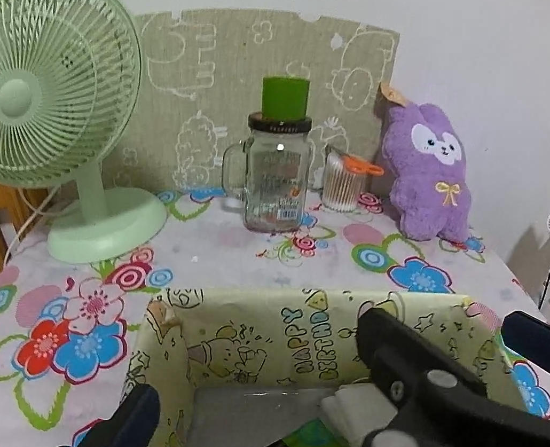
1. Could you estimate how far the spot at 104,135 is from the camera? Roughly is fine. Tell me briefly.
The estimated depth of the spot at 104,135 from the camera is 27 centimetres.
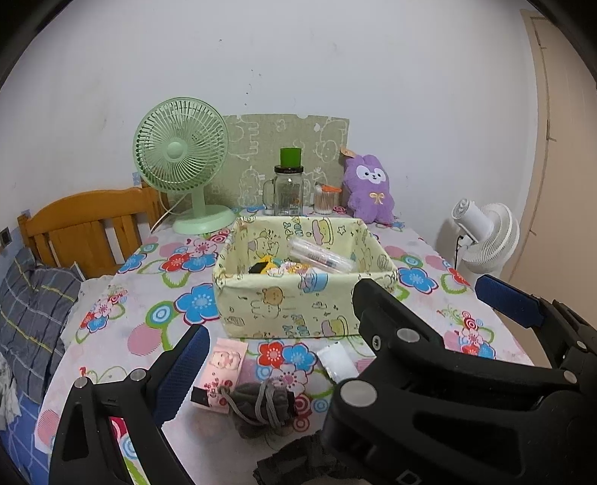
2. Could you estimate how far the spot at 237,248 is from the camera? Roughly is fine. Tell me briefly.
The estimated depth of the spot at 237,248 from the camera is 31 centimetres.
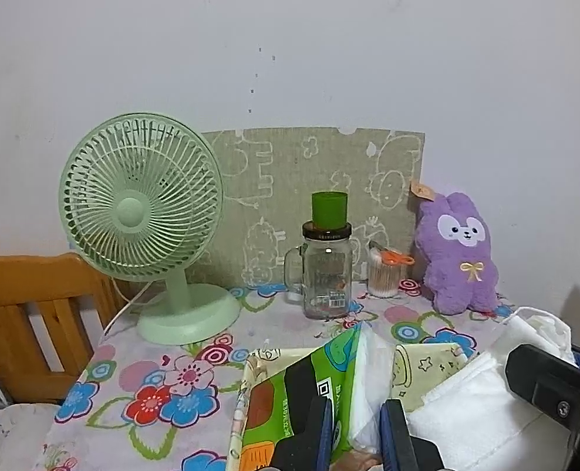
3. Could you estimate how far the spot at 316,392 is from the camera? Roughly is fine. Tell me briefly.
The estimated depth of the spot at 316,392 from the camera is 12 centimetres.
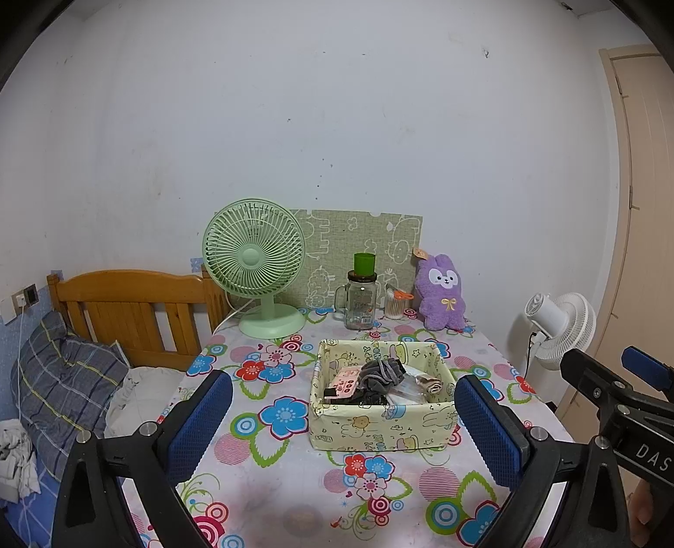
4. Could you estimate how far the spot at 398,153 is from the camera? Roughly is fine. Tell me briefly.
The estimated depth of the spot at 398,153 from the camera is 68 centimetres.
